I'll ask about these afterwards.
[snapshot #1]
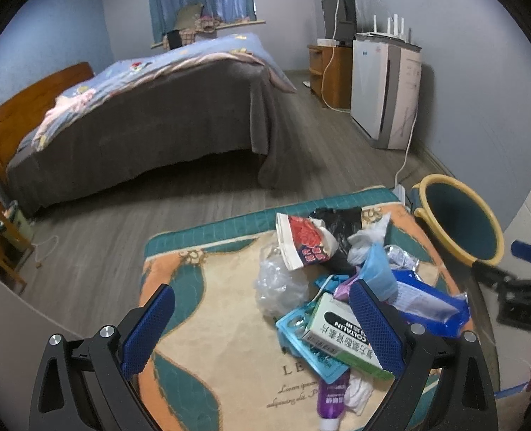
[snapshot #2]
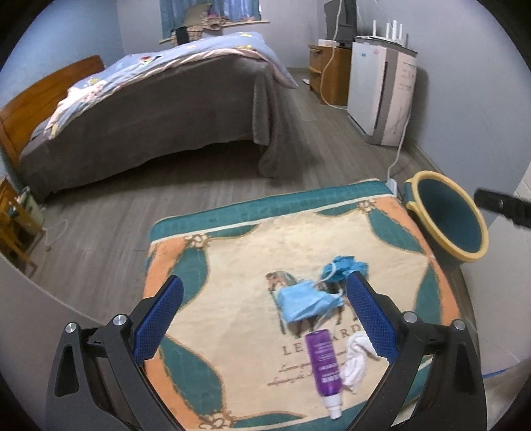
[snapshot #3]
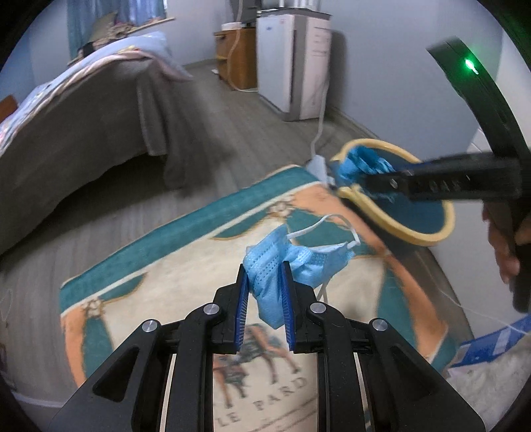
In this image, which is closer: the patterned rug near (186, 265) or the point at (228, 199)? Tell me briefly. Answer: The patterned rug near (186, 265), by the look of it.
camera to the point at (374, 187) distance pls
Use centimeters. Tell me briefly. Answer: Somewhere near 16.1 centimeters.
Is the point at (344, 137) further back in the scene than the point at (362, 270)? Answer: Yes
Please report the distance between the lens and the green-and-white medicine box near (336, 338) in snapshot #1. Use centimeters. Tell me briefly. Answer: 18.8 centimeters.
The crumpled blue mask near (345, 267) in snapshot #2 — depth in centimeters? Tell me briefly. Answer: 26.1 centimeters from the camera.
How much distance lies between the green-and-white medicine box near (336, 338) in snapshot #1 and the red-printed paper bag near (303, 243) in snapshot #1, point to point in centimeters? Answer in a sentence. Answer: It's about 13.4 centimeters.
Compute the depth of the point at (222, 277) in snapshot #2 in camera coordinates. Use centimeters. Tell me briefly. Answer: Roughly 30.4 centimeters from the viewpoint.
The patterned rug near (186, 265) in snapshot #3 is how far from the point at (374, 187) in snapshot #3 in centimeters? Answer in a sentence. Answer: The distance is about 23.5 centimeters.
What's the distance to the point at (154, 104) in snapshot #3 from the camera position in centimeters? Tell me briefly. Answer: Estimated at 45.3 centimeters.
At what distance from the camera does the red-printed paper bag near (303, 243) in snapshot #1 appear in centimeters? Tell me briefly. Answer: Around 28.7 centimeters.
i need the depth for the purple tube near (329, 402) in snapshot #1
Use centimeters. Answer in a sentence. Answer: It's about 16.0 centimeters away.
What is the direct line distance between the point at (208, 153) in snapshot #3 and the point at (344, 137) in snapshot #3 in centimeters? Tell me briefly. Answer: Looks like 63.9 centimeters.
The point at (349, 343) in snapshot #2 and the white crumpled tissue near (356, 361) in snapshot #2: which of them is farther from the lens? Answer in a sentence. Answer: The point at (349, 343) in snapshot #2 is the farther one.
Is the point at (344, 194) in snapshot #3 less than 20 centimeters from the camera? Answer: No
